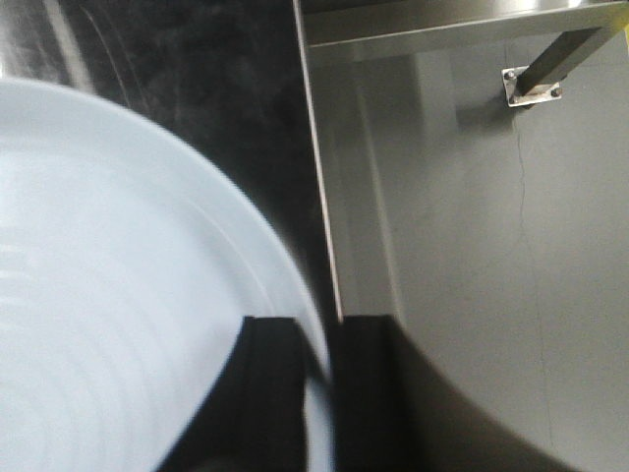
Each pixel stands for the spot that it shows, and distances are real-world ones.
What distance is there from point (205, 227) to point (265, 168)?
26 mm

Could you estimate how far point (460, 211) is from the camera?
0.915 meters

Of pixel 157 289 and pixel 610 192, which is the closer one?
pixel 157 289

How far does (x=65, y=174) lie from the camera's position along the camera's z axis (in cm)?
14.7

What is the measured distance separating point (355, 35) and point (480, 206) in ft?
1.606

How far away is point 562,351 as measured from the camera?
87.0 cm

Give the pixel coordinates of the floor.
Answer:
(471, 296)

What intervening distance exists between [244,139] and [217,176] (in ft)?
0.041

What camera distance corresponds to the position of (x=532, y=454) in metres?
0.067

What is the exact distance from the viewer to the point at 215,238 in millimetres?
141

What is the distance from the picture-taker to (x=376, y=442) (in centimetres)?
8.1

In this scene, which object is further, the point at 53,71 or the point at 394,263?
the point at 394,263

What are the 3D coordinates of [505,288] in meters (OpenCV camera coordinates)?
(0.344, 0.126, 0.890)

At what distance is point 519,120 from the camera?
0.933m

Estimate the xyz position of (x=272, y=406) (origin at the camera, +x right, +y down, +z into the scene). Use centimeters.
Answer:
(-0.7, 3.2, 8.5)

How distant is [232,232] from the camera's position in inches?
5.45

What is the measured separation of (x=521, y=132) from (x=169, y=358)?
36.23 inches

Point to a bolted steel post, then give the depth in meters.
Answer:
[555,55], 0.730 meters
